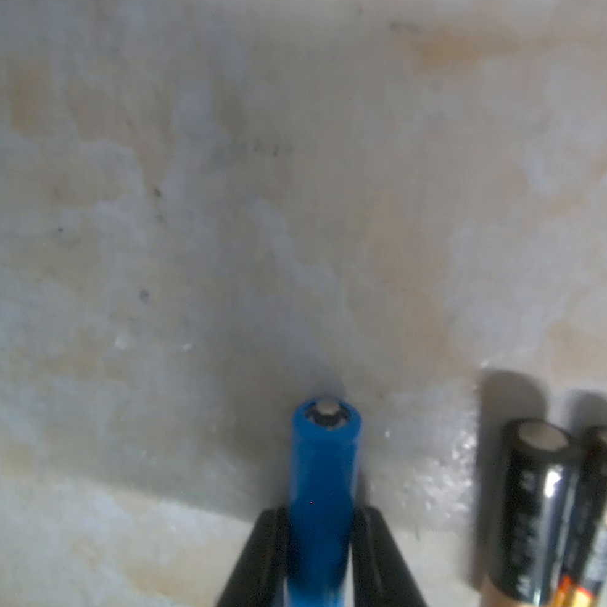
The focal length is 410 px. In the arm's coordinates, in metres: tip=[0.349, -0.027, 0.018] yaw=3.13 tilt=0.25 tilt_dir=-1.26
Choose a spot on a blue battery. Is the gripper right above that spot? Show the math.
Blue battery: pixel (323, 498)
Spot straight below the gripper: (330, 527)
Gap right in the image: about 0.000 m
Gap up in the image: about 0.017 m
Image right, in the arm's axes = (cos(yaw), sin(yaw)) = (cos(3.13), sin(3.13)) = (-1.000, 0.012)
Image up, in the arm's axes = (-sin(yaw), cos(yaw)) = (-0.012, -1.000)
Move = gap right * image right + gap up * image up = 0.000 * (-1.000, 0.012) + 0.017 * (-0.012, -1.000) = (0.000, -0.017) m
Goal = tip + move = (0.349, -0.027) + (0.000, -0.017) = (0.349, -0.044) m
Length of the move = sqrt(0.000^2 + (-0.017)^2) = 0.017 m
Lined up (within 0.02 m)? 0.017 < 0.02, so yes
